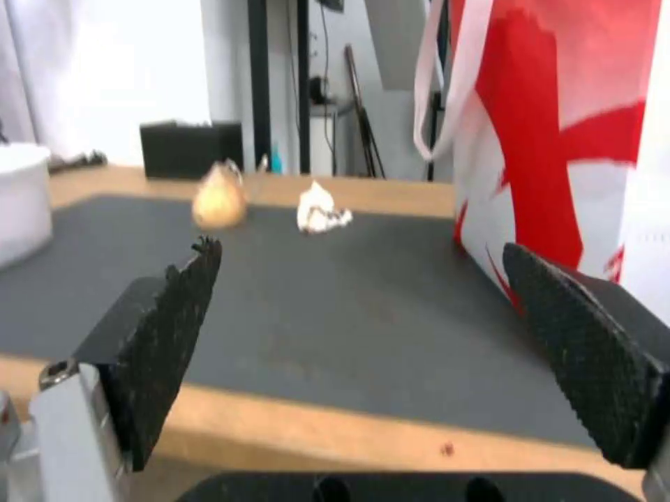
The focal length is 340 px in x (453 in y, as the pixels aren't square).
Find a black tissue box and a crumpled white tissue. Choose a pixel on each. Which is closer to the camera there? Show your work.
Black tissue box: at (188, 149), depth ≈ 78.3 cm
Crumpled white tissue: at (319, 210), depth ≈ 55.5 cm
Compare the depths: 55.5 < 78.3
Closer to the camera: crumpled white tissue
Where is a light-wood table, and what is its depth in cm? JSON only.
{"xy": [335, 426], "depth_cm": 25.3}
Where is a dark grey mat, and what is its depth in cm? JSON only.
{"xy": [335, 307], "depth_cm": 37.3}
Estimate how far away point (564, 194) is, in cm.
25.8
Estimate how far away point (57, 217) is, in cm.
59.1
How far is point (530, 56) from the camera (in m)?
0.258
